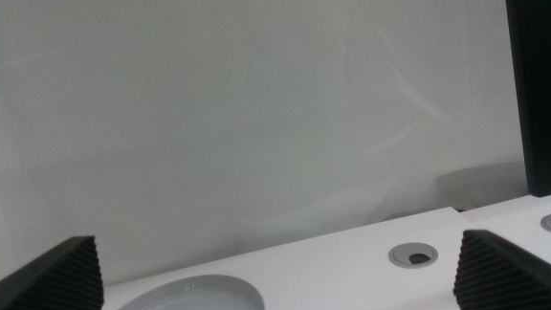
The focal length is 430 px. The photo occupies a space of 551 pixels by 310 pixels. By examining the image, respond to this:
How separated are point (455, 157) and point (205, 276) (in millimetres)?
419

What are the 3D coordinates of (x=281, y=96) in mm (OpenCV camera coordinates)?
(8, -80, 588)

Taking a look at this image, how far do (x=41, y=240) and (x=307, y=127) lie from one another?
0.39m

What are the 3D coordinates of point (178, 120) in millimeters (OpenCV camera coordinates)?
(-128, -46, 565)

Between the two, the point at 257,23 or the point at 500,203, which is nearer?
the point at 257,23

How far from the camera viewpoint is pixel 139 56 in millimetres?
537

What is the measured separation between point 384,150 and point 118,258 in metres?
0.41

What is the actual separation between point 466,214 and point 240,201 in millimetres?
330

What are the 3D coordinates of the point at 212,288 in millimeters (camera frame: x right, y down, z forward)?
(-75, 160, 522)

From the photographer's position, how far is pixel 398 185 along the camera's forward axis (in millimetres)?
667

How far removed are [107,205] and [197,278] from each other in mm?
159

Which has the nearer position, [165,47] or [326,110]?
[165,47]

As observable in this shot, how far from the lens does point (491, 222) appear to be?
0.60m

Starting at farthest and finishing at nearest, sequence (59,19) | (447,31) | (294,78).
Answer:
1. (447,31)
2. (294,78)
3. (59,19)

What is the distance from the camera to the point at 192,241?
61.0cm

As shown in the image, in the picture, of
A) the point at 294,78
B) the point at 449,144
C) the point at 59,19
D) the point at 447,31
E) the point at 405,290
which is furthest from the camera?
the point at 449,144

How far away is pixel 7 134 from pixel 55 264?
0.52m

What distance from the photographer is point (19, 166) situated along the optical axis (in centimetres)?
54.0

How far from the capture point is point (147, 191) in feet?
1.90

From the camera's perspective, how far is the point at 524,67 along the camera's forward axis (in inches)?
15.98

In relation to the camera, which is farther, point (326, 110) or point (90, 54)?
point (326, 110)

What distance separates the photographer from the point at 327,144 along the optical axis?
2.042ft

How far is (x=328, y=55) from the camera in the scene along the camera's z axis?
591 millimetres
